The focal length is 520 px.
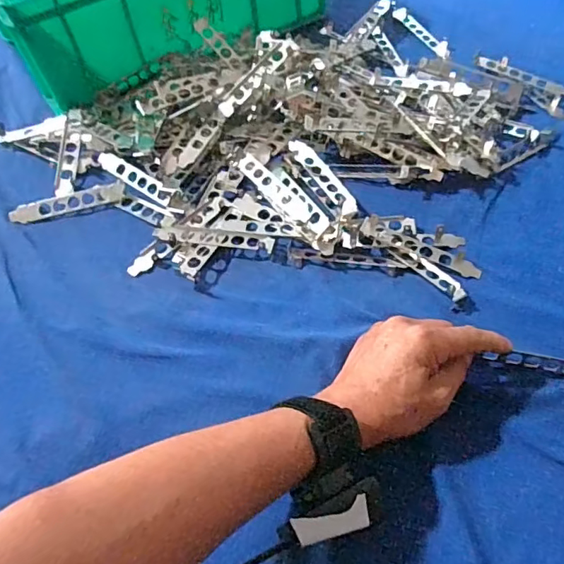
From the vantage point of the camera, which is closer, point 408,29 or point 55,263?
point 55,263

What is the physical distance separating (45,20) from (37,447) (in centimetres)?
43.5

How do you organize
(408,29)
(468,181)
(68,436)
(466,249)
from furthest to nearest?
(408,29) → (468,181) → (466,249) → (68,436)

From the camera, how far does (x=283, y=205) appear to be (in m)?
0.523

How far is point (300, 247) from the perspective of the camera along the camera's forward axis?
1.645 feet

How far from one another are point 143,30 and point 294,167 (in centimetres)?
25.5

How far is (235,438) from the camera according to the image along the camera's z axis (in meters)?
0.295

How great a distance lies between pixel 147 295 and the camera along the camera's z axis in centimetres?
50.0

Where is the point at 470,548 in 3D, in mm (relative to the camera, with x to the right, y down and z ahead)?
(129, 182, 339)

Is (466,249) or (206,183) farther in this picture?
(206,183)

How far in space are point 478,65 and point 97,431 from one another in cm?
59.6

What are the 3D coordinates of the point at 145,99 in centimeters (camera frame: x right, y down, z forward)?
(-14.8, -20.1, 59.1)

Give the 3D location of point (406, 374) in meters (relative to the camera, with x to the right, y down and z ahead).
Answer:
(0.087, 0.064, 0.349)

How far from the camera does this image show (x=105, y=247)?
1.764ft

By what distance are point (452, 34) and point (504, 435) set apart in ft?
1.834

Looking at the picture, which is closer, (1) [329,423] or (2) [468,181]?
(1) [329,423]

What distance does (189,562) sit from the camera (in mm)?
264

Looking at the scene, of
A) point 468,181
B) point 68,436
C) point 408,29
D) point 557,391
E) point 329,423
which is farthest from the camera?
point 408,29

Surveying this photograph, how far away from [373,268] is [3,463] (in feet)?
1.129

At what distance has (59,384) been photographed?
0.455 meters

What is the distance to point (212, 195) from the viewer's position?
0.555 m

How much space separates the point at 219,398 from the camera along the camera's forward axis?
1.431 ft
